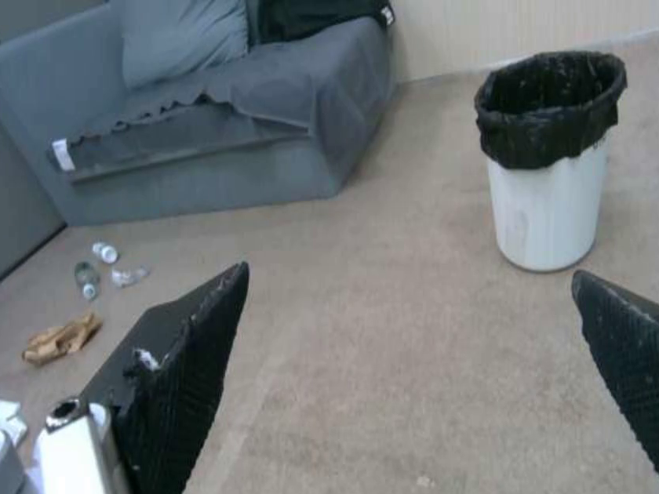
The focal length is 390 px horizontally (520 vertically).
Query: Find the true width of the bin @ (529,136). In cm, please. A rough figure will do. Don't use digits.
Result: Twenty-two centimetres.
